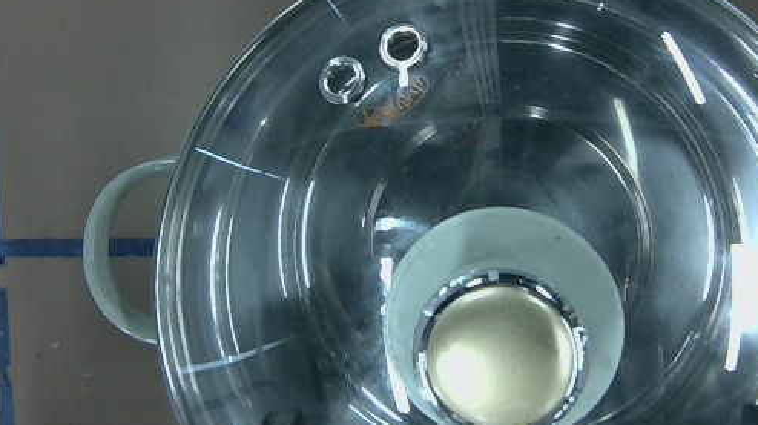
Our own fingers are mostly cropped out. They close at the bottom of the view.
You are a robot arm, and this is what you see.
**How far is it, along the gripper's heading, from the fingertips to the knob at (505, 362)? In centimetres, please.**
1.9 centimetres

